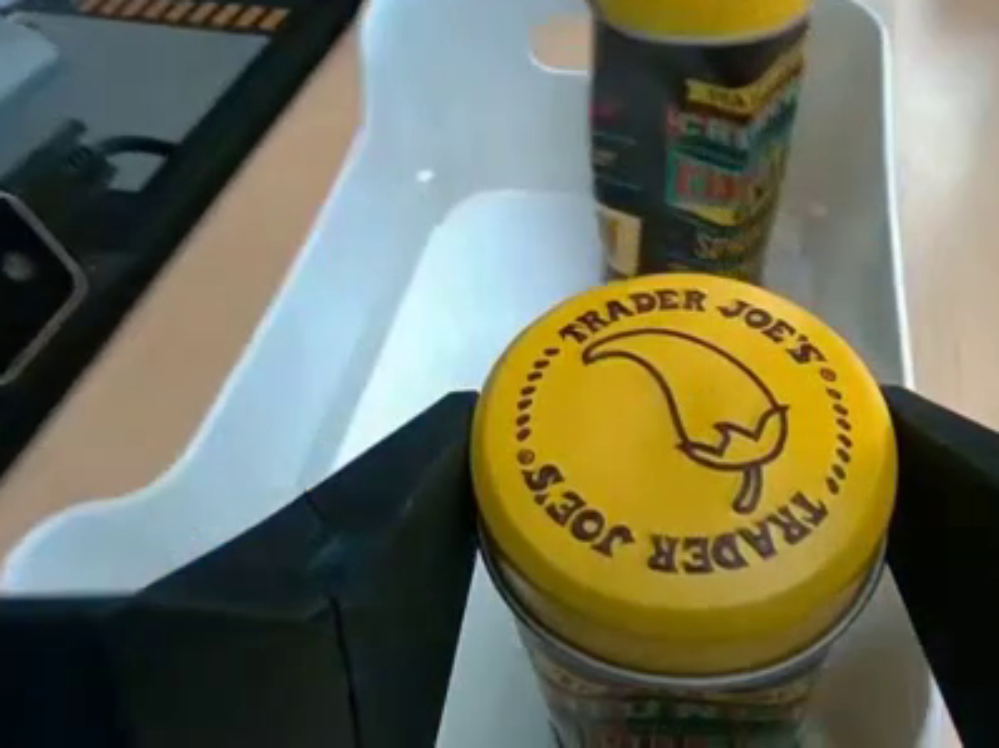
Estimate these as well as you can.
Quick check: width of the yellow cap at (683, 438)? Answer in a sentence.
The true width of the yellow cap at (683, 438) is 1.8 inches.
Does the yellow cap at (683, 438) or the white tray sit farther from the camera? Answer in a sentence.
In this photo, of the yellow cap at (683, 438) and the white tray, the more distant one is the white tray.
